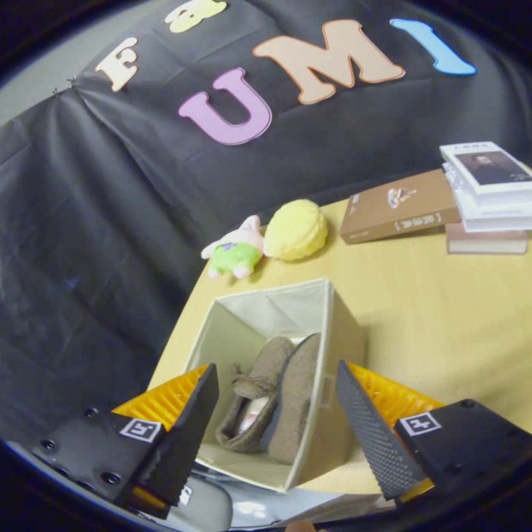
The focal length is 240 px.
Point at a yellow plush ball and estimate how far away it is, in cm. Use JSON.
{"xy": [298, 227], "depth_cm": 55.0}
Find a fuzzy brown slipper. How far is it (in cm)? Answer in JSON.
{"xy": [255, 385], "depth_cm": 32.0}
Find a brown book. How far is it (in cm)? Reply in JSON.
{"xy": [409, 205], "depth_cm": 44.4}
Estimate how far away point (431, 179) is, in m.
0.46
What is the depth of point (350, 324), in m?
0.30
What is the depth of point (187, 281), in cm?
106.2
